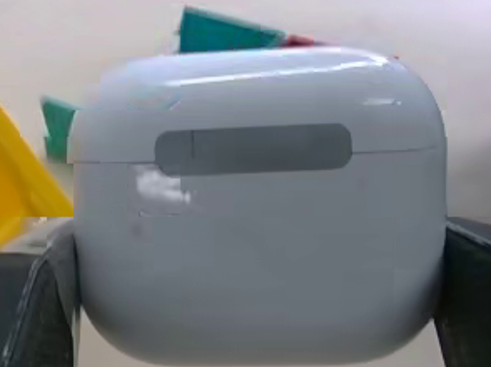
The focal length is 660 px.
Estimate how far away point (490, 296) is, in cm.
8.0
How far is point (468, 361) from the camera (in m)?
0.085
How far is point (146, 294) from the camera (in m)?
0.092
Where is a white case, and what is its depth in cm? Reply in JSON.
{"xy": [259, 189], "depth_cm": 8.9}
